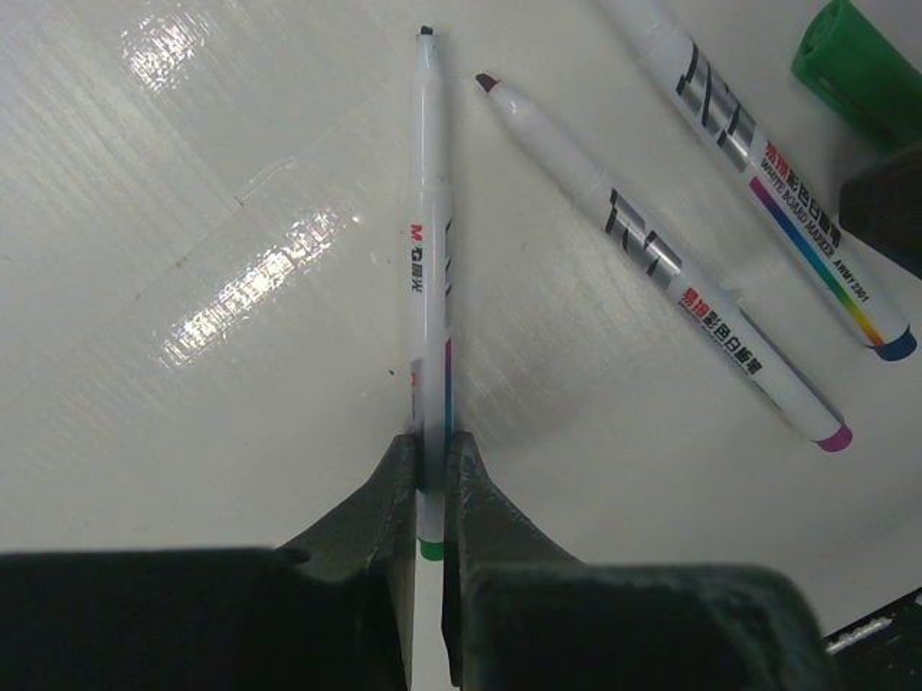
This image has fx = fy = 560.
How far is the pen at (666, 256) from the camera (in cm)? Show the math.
Physical span ≈ 1.0 cm
Endpoints: (647, 275), (679, 245)
Apparent span = √((679 − 647)² + (275 − 245)²) = 44 px
Depth = focal length × physical span / apparent span = 560 × 1.0 / 44 = 12.7 cm
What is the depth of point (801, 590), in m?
0.17
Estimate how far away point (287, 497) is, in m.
0.15
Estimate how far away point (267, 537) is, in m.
0.16
